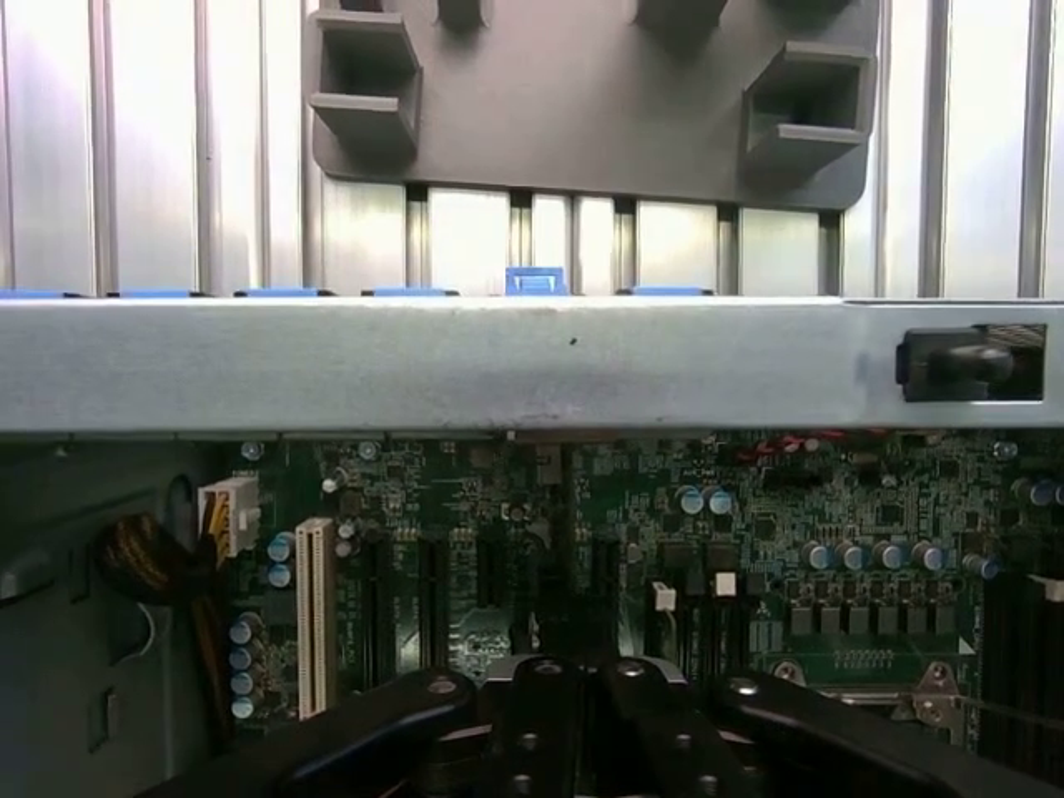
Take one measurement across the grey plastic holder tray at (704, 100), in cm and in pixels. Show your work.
Actual span: about 18.1 cm
Opposite edges: (310, 104), (873, 104)
Apparent span = 873 - 310 = 563 px
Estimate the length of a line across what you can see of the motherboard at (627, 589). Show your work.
Actual span: about 27.4 cm
Opposite edges: (228, 589), (983, 589)
Apparent span = 983 - 228 = 755 px
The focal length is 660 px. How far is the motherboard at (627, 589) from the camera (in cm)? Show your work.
Distance = focal length * actual span / apparent span = 660 * 27.4 / 755 = 24.0 cm
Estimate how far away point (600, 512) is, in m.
0.234
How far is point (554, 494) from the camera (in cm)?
23.4
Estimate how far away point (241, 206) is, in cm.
24.7
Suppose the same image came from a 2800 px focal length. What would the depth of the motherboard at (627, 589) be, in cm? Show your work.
Distance = focal length * actual span / apparent span = 2800 * 27.4 / 755 = 101.6 cm
